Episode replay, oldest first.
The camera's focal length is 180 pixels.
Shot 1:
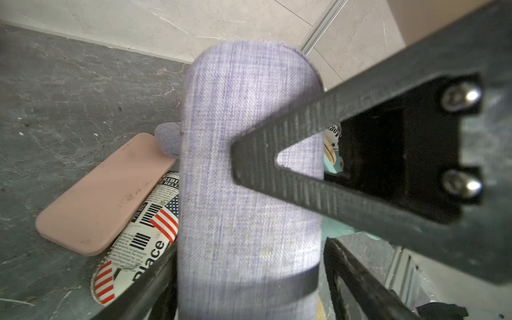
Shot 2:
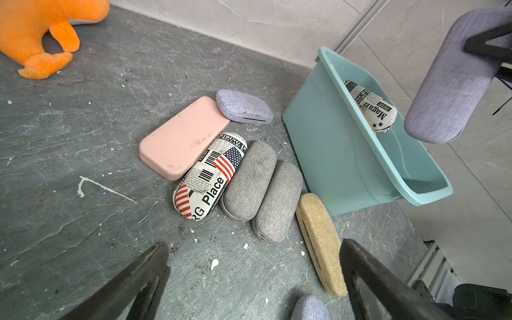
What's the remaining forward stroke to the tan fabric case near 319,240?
146 millimetres

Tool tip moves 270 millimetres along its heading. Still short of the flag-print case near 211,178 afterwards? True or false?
False

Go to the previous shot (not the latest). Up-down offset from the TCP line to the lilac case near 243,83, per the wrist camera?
Up: 80 millimetres

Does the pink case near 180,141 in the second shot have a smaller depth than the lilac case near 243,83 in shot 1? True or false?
False

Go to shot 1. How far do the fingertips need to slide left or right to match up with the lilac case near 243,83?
Left: 4 millimetres

